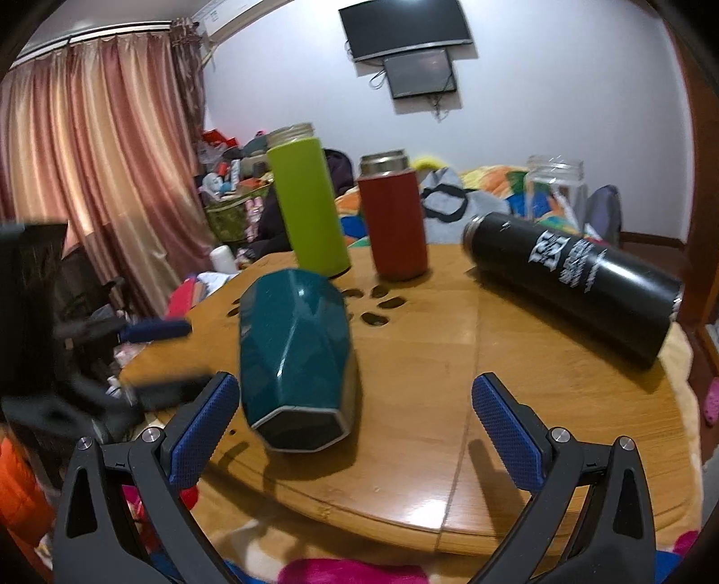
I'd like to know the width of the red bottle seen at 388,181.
roughly 56 millimetres

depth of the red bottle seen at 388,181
roughly 233 millimetres

